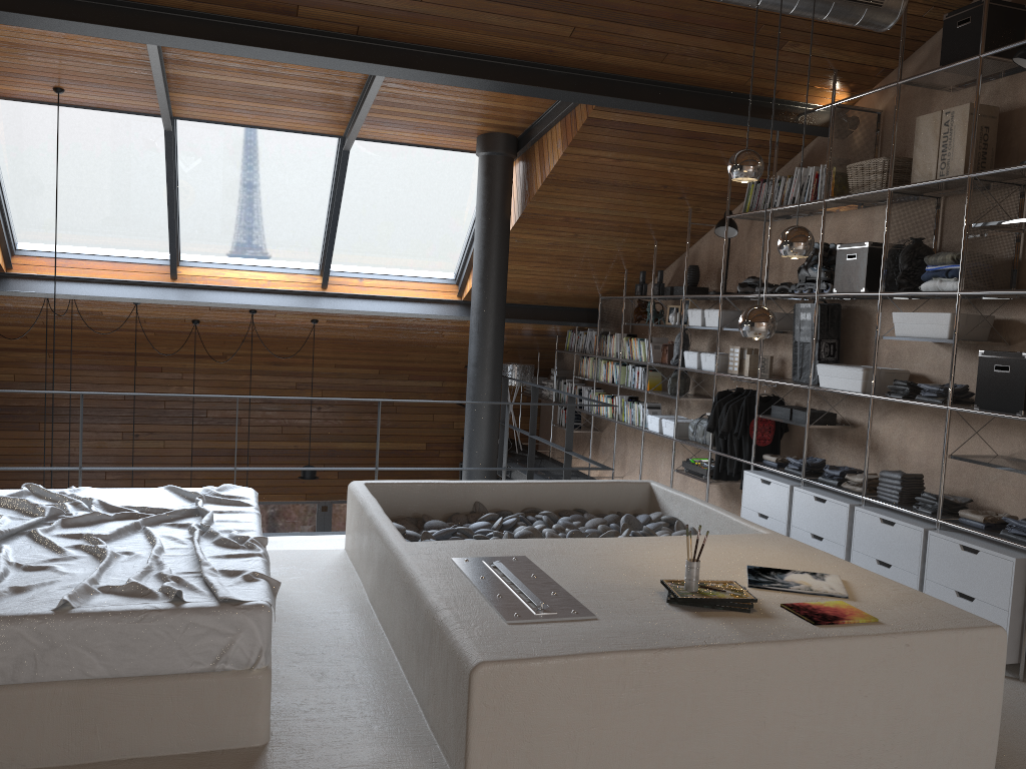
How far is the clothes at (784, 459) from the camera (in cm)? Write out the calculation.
Opposite edges: (762, 457), (799, 460)
Physical size: about 25.7 cm
Size in the image = sqrt((799 - 762)^2 + (460 - 457)^2) = 37 px
Focal length: about 890 px
Depth = focal length * physical size / size in the image = 890 * 25.7 / 37 = 618.2 cm
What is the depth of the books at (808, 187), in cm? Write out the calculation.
Opposite edges: (812, 166), (808, 202)
Physical size: about 23.8 cm
Size in the image = sqrt((812 - 808)^2 + (202 - 166)^2) = 36 px
Depth = focal length * physical size / size in the image = 890 * 23.8 / 36 = 588.4 cm
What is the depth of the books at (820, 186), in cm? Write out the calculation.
Opposite edges: (817, 169), (819, 200)
Physical size: about 19.9 cm
Size in the image = sqrt((819 - 817)^2 + (200 - 169)^2) = 31 px
Depth = focal length * physical size / size in the image = 890 * 19.9 / 31 = 571.3 cm
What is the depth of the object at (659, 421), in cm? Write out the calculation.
Opposite edges: (646, 424), (687, 425)
Physical size: about 35.4 cm
Size in the image = sqrt((687 - 646)^2 + (425 - 424)^2) = 41 px
Depth = focal length * physical size / size in the image = 890 * 35.4 / 41 = 768.4 cm
